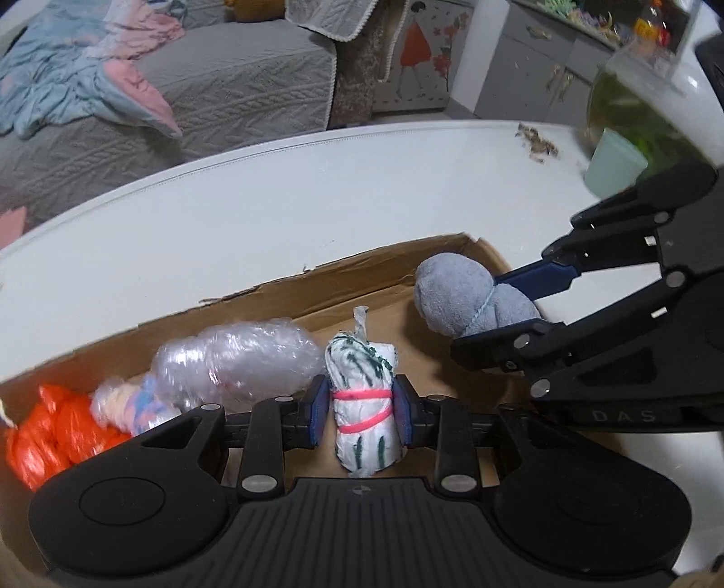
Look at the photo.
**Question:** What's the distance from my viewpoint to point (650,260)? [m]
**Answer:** 0.11 meters.

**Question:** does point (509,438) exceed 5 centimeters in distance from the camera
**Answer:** Yes.

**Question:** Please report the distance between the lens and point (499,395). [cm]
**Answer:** 18 centimeters.

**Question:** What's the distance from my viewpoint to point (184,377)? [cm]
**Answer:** 14 centimeters.

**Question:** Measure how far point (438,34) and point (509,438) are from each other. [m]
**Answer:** 1.49 meters.

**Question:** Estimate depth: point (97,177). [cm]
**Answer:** 66 centimeters.

